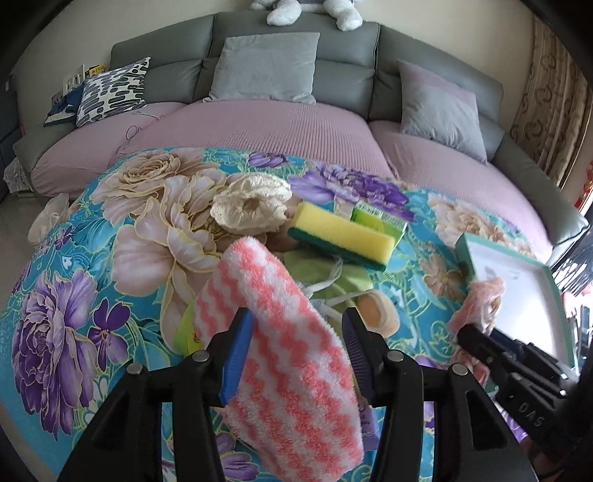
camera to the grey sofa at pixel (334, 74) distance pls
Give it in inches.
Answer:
~27.5 inches
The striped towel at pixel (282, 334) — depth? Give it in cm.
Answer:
~12.0 centimetres
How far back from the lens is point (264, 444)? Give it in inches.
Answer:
~4.1 inches
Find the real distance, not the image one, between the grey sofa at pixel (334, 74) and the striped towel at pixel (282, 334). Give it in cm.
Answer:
~97.9 centimetres
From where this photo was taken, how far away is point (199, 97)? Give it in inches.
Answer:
~31.3 inches
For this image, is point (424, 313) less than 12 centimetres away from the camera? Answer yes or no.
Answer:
no
